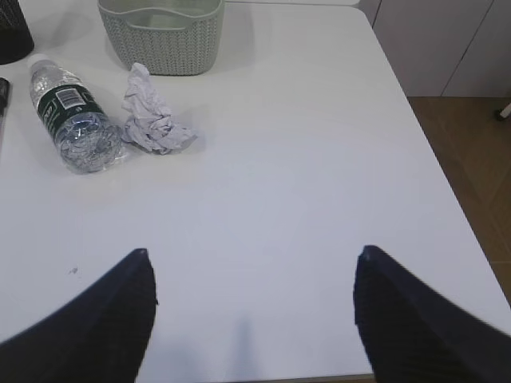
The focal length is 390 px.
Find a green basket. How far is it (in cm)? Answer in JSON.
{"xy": [161, 33], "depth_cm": 46.8}
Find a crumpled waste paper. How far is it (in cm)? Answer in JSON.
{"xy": [152, 114], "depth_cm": 40.1}
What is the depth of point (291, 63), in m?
0.574
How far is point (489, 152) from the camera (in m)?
1.456
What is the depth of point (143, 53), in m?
0.495
